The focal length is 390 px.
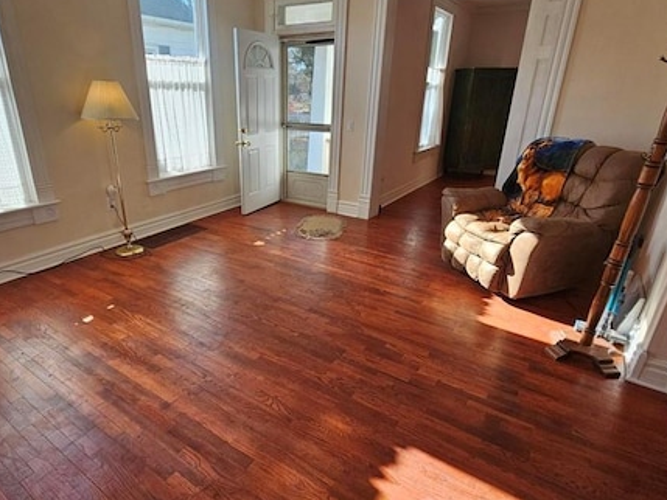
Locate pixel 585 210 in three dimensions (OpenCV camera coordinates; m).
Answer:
(1.77, -0.28, 3.03)

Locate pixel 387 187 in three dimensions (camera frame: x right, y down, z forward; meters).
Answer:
(0.67, -0.81, 5.21)

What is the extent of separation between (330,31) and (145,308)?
3.46 meters

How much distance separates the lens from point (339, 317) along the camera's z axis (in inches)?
102

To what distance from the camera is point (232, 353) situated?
216 cm

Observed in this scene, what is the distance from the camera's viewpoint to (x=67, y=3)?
2.78 meters

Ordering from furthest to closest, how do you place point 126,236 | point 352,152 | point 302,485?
point 352,152, point 126,236, point 302,485

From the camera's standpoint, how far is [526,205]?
3.40 m

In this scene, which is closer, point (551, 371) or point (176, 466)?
point (176, 466)

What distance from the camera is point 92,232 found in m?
3.30

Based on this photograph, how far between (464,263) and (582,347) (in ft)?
3.22

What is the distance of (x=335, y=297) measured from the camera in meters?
2.84

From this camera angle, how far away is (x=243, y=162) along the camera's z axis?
435cm

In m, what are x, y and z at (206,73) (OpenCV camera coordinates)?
(-1.35, -1.84, 4.02)

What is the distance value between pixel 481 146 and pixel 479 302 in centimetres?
459

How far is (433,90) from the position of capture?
237 inches

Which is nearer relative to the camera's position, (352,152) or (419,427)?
(419,427)

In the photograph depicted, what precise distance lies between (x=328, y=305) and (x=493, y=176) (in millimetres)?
5400

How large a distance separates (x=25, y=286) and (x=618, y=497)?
11.7ft

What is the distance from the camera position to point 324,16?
168 inches

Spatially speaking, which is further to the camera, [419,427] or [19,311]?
[19,311]

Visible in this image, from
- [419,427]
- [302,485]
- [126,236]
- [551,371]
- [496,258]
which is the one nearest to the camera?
[302,485]

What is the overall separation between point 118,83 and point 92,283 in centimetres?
170
